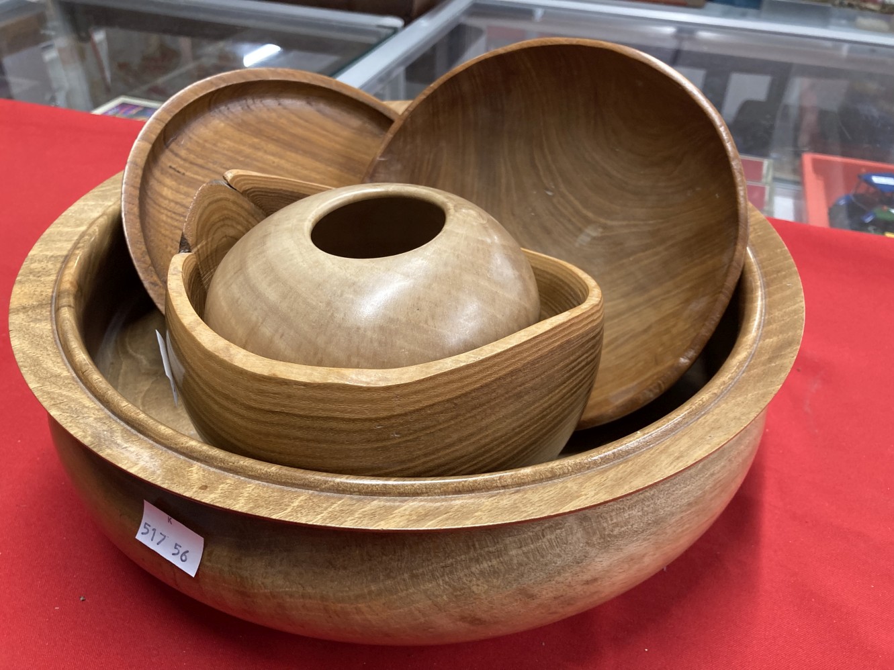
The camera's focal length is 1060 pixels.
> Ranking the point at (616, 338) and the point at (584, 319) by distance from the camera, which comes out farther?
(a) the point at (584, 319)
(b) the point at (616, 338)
(b) the point at (616, 338)
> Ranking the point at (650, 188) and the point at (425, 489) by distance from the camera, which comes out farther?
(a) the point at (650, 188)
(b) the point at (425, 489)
(a) the point at (650, 188)
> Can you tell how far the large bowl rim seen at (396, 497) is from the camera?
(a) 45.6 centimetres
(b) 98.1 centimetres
(a) 45.6 centimetres
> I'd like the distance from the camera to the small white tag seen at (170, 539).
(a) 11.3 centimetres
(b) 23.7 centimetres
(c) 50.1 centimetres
(c) 50.1 centimetres
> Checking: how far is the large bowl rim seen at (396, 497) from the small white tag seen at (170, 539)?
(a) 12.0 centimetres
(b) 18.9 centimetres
(a) 12.0 centimetres
